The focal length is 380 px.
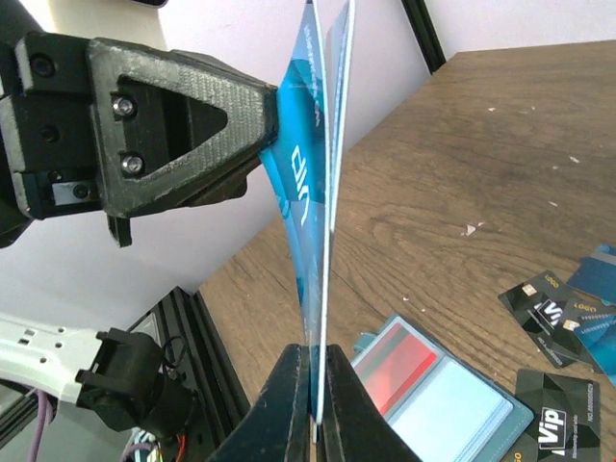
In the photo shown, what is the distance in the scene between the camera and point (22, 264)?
24.29 inches

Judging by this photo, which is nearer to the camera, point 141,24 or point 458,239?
point 141,24

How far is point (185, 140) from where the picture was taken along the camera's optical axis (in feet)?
0.519

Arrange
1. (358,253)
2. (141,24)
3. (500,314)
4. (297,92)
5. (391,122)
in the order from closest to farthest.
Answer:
(297,92) < (141,24) < (500,314) < (358,253) < (391,122)

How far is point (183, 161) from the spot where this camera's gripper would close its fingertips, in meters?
0.081

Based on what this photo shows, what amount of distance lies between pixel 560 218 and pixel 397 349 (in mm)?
218

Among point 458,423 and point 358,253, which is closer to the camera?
point 458,423

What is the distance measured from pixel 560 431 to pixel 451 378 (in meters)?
0.081

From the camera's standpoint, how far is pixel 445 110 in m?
0.645

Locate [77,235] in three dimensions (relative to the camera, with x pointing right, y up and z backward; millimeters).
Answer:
(-392, -8, -638)

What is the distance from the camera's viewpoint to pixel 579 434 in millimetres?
262

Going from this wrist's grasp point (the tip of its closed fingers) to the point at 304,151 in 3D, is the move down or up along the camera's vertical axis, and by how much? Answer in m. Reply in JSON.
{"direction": "up", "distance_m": 0.056}

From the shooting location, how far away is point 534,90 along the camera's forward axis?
54.9 centimetres

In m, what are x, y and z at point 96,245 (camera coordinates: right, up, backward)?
(-0.370, -0.026, -0.659)

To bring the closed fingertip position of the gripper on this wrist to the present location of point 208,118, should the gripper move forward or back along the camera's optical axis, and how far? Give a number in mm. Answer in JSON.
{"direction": "forward", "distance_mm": 63}

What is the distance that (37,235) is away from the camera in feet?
2.005

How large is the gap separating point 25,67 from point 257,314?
1.498 ft

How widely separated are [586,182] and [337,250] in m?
0.307

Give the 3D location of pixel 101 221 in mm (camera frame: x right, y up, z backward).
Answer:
(-355, 16, -648)

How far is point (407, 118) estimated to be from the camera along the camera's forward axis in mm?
695

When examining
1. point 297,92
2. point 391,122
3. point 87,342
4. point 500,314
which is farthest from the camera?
point 391,122

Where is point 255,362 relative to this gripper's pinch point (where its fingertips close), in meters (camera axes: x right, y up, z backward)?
(-0.067, -0.135, -0.389)

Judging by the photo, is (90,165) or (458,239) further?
(458,239)

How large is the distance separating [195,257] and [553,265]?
601 mm

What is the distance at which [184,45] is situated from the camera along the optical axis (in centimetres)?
61.3

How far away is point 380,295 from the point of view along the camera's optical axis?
1.461 ft

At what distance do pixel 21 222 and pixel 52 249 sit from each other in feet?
1.548
